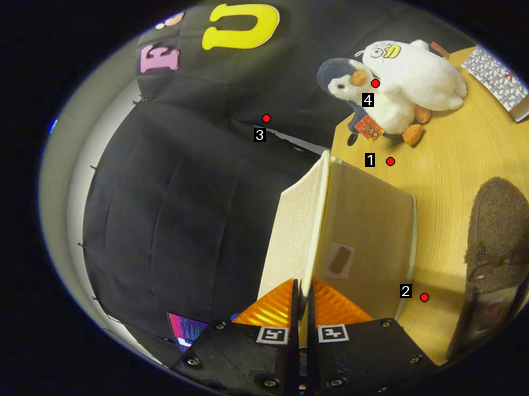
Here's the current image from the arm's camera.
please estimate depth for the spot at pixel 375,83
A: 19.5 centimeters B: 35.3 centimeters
A

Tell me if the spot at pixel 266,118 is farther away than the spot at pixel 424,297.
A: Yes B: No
A

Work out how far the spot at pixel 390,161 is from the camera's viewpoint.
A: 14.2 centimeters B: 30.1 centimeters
B

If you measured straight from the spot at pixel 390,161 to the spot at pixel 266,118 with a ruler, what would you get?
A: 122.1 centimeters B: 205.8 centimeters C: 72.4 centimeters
C

